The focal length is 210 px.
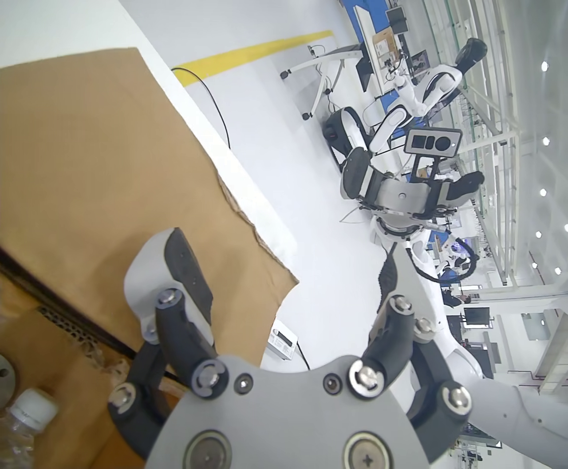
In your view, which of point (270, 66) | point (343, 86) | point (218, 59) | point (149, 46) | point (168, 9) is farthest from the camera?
point (343, 86)

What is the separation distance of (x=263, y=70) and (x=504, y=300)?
8825 millimetres

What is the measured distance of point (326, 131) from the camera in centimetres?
230.5

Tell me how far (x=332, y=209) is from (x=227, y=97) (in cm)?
134.5

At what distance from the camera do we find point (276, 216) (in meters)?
0.457

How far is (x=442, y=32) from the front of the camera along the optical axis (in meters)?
5.021

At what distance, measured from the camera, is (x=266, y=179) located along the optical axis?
56.47 inches

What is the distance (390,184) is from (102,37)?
41.0 cm

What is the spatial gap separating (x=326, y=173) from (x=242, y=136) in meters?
1.130

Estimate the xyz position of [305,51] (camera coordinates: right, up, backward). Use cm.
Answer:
(18.6, 217.3, -241.7)

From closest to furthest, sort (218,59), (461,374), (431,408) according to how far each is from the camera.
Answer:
1. (431,408)
2. (461,374)
3. (218,59)

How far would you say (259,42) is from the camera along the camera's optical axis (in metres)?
1.703

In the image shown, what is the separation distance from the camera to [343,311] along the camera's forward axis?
193.9 cm

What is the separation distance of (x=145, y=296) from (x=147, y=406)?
3.7 centimetres

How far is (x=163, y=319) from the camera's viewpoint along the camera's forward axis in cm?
7.1

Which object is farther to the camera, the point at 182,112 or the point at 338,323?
the point at 338,323

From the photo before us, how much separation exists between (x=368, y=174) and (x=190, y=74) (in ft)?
4.273

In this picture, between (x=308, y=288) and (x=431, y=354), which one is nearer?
(x=431, y=354)

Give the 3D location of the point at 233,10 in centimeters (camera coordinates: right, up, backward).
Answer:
(-43.2, 171.6, -151.0)

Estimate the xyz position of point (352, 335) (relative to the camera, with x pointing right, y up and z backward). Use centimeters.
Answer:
(58.9, -95.0, -197.2)

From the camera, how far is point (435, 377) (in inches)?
2.79

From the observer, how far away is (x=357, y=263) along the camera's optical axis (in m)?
2.418

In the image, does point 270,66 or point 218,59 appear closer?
point 218,59
